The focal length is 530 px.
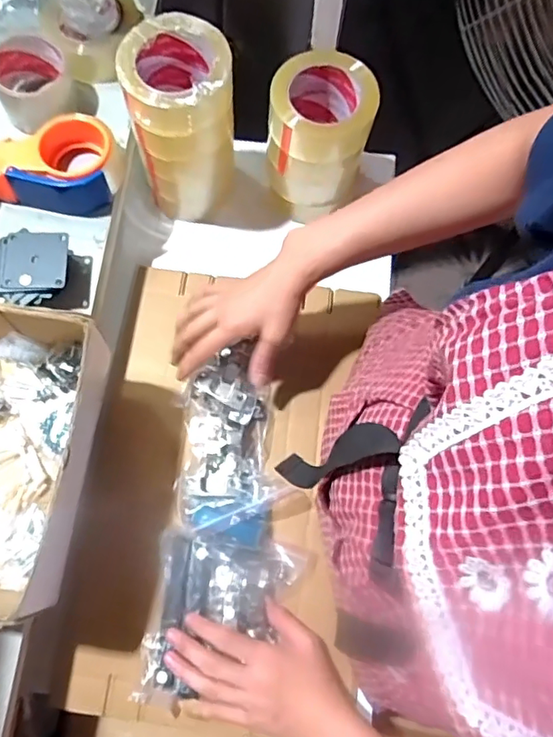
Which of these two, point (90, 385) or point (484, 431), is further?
point (90, 385)

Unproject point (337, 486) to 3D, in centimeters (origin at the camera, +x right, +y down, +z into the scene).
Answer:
(4.8, 9.8, 43.1)

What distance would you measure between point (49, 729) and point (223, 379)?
1.480 ft

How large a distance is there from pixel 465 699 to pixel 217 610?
12.57 inches

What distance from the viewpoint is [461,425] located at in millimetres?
265

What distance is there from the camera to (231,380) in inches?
22.97

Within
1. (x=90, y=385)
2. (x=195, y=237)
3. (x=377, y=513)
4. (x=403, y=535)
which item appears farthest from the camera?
(x=195, y=237)

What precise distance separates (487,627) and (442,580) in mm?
29

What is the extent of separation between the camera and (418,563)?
0.287 m

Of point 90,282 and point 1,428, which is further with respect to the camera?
point 90,282

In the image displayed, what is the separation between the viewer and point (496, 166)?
0.444m

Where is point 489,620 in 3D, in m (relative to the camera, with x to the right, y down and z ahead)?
(0.103, 0.125, 0.263)

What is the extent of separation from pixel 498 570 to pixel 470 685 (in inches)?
2.58

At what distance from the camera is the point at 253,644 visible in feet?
1.646

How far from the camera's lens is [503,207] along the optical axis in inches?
18.20

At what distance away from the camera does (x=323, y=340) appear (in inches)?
25.95

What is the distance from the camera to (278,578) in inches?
21.30

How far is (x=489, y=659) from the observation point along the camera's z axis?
0.867 feet

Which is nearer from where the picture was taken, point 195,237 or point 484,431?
point 484,431

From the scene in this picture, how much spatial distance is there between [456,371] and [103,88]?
22.94 inches

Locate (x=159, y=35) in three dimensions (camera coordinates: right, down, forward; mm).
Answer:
(-121, -335, 534)

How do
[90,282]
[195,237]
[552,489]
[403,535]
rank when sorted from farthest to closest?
[195,237], [90,282], [403,535], [552,489]

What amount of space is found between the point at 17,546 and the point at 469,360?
1.379 ft
